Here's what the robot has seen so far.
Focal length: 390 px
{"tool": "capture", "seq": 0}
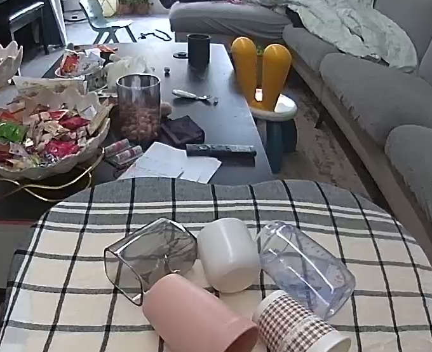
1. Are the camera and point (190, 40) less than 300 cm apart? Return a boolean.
True
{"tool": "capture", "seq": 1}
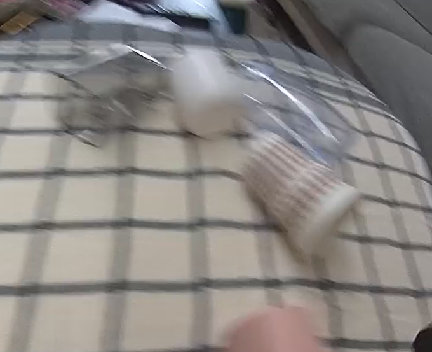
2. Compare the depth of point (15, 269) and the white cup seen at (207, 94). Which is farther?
white cup seen at (207, 94)
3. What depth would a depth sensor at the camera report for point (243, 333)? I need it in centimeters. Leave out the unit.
23.7
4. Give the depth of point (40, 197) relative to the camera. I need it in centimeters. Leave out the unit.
28.3
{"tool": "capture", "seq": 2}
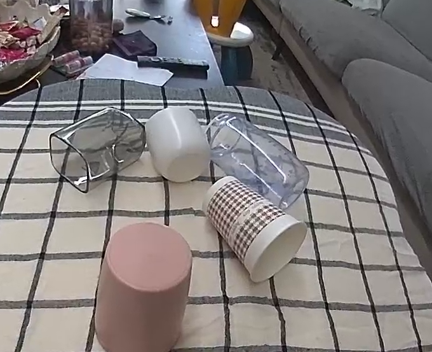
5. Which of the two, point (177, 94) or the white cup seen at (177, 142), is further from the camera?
point (177, 94)
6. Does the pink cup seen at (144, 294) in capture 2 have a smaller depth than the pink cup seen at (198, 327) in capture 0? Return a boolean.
True
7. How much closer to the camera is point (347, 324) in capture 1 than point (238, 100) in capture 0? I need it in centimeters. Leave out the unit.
89.3
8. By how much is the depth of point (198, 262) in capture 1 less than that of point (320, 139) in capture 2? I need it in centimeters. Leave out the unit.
30.2
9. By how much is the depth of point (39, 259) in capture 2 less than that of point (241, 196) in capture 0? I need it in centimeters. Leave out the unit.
26.8
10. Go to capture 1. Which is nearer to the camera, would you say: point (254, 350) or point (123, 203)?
point (254, 350)
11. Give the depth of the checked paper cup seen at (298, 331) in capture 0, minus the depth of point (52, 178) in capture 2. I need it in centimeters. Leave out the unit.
-7.0
